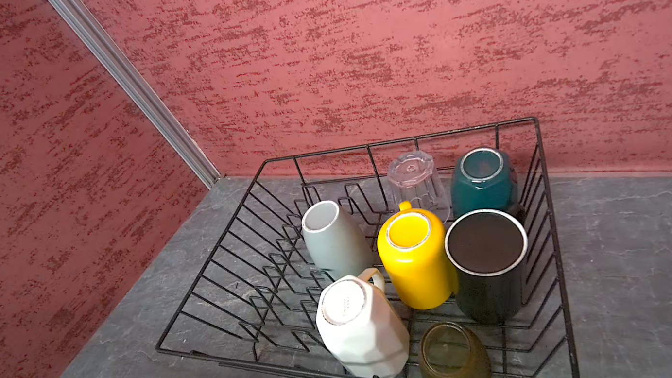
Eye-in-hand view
(1) In a NumPy image array indexed as img[row, col] with row 0 at the top, is the row index of the white mug seen at (365, 334) smaller than that of the grey mug seen at (336, 241)?
Solution: no
(2) If the wrist camera were rolled a full turn about its viewing axis before the shot, which side of the white mug seen at (365, 334) would the dark mug seen at (488, 239) appear on, right or left?
Solution: right
(3) Suppose the dark mug seen at (488, 239) gets bumped rightward in the photo. Does that move it toward the centre?
Solution: no
